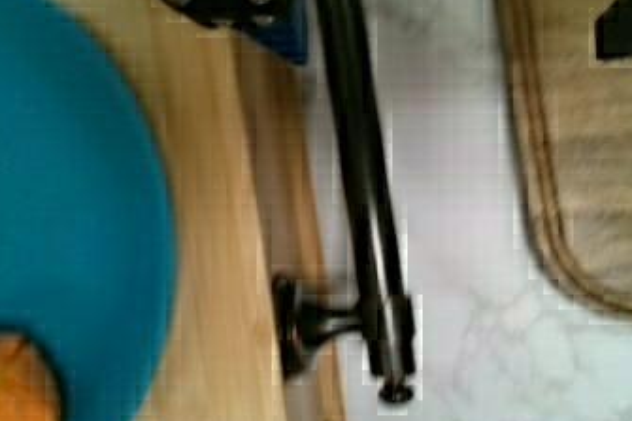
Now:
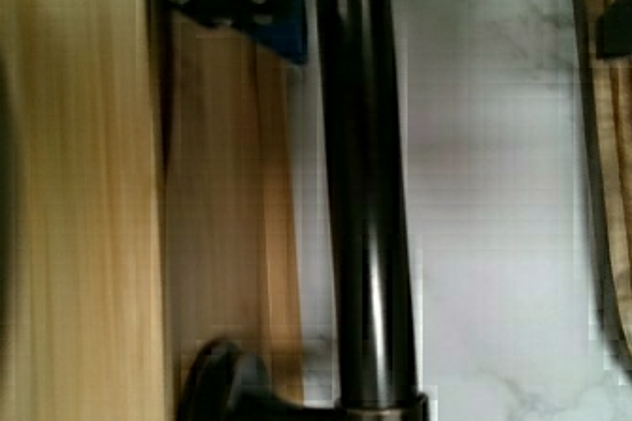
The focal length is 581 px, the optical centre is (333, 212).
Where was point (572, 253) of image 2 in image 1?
[507, 203]
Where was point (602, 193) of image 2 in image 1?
[522, 161]
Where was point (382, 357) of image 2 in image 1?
[380, 268]
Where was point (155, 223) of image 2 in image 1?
[256, 203]
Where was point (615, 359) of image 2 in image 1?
[541, 271]
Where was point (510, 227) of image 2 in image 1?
[464, 189]
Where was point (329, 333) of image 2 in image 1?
[344, 269]
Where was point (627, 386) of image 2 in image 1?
[550, 290]
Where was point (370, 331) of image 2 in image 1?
[374, 256]
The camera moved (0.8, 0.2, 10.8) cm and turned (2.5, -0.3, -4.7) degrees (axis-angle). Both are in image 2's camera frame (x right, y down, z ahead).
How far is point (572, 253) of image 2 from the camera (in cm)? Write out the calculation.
Match in image 1: (507, 203)
Lens distortion: small
Without the rotation = (507, 203) rotated by (-2.5, 0.3, 4.7) degrees = (510, 243)
Parallax in x = 510 - 572 = -62 px
Pixels from centre = 510 - 333 = 177 px
Depth = (focal length * move right - pixels from centre * move ahead) / parallax = (581 * 0.8 - 177 * 10.8) / (-62) = (464.8 - 1911.6) / (-62) = -1446.8 / (-62) = 23.3 cm
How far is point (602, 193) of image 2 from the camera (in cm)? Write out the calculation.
Match in image 1: (522, 161)
Lens distortion: small
Without the rotation = (522, 161) rotated by (-2.5, 0.3, 4.7) degrees = (527, 202)
Parallax in x = 527 - 602 = -75 px
Pixels from centre = 527 - 333 = 194 px
Depth = (focal length * move right - pixels from centre * move ahead) / parallax = (581 * 0.8 - 194 * 10.8) / (-75) = (464.8 - 2095.2) / (-75) = -1630.4 / (-75) = 21.7 cm
